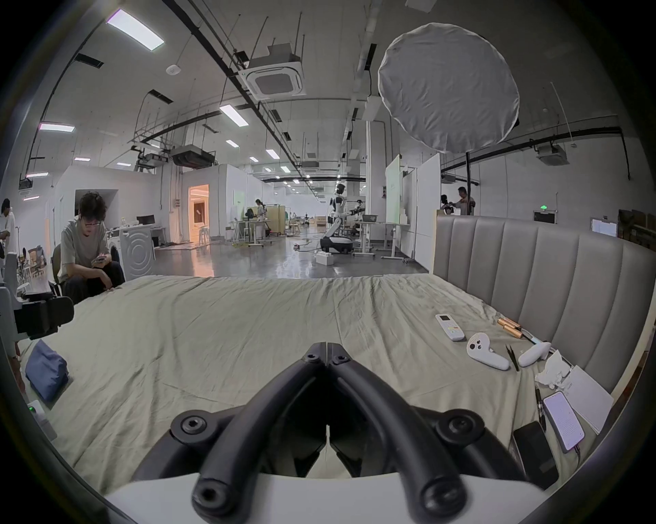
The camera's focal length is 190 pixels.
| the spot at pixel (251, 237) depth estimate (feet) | 20.2 |
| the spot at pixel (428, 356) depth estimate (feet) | 1.3 |
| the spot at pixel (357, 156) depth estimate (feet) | 21.8 |
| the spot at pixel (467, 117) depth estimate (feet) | 2.3 |
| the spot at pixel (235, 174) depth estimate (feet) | 21.4 |
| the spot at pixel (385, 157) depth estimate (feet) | 17.6 |
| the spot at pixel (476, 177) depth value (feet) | 20.6 |
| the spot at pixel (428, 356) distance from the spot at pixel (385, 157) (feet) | 20.7 |
